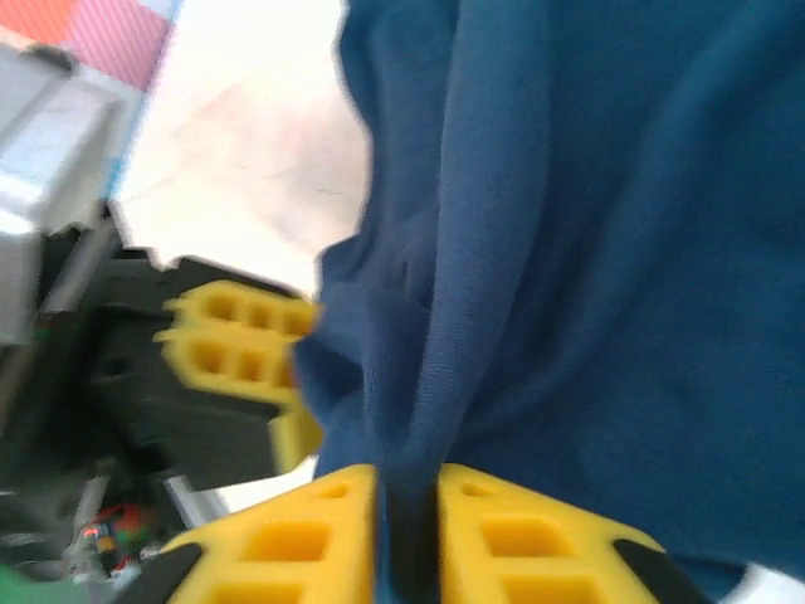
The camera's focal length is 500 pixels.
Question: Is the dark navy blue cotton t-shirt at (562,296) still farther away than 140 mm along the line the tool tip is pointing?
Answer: no

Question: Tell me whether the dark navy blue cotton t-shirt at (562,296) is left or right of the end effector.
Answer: right

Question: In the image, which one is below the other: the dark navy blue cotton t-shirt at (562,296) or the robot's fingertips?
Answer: the robot's fingertips

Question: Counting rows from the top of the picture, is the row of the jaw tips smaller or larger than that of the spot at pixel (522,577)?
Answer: smaller

